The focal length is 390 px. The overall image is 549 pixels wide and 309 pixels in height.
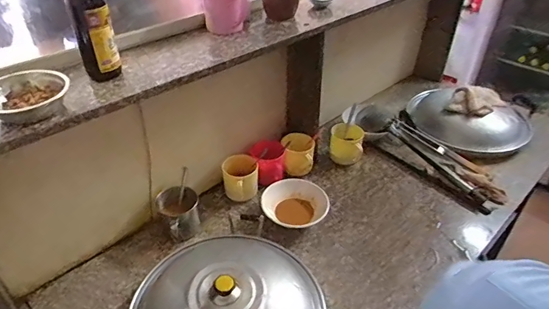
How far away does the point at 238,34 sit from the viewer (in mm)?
856

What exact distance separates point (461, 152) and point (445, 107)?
17.1 centimetres

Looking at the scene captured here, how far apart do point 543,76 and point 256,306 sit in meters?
2.17

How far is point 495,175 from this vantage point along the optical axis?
3.900 feet

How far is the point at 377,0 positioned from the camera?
142.1 cm

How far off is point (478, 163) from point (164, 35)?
0.97m

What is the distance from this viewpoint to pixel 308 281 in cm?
87.2

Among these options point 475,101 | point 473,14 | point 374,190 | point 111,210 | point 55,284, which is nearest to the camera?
point 55,284

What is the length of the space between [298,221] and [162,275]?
392mm

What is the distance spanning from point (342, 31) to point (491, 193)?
32.92 inches

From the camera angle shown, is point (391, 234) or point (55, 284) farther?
point (391, 234)

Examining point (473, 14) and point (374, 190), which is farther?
point (473, 14)

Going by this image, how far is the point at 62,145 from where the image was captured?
885mm

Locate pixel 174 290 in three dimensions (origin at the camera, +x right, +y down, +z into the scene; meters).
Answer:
(-0.193, 0.262, 0.756)

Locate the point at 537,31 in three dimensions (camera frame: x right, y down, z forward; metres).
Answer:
(1.399, -0.652, 2.118)

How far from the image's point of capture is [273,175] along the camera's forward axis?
109.2cm

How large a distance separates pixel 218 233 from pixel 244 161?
20.1 cm

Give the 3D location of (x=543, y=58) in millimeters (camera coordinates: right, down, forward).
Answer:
(1517, -540, 2245)

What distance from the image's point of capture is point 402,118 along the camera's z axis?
130.3 centimetres

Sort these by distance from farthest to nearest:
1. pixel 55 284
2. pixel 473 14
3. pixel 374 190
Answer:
pixel 473 14, pixel 374 190, pixel 55 284

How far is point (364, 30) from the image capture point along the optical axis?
1566 mm

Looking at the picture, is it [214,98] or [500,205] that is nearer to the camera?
[214,98]

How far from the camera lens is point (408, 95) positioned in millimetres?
1865
